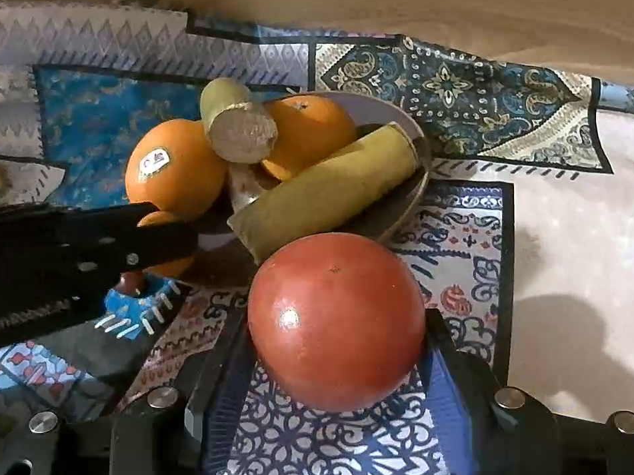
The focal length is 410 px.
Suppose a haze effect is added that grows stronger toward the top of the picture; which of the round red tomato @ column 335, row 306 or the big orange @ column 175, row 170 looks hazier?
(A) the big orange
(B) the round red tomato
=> A
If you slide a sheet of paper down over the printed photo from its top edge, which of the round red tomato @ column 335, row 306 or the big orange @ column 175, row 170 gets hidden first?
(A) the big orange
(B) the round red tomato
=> A
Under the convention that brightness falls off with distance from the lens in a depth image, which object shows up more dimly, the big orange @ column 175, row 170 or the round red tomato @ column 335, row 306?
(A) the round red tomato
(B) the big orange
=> B
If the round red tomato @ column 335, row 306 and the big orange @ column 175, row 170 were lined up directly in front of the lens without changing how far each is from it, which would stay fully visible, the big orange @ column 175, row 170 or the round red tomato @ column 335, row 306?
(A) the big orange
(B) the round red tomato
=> B
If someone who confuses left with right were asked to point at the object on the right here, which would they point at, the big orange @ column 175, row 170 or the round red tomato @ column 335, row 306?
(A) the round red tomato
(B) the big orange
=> B
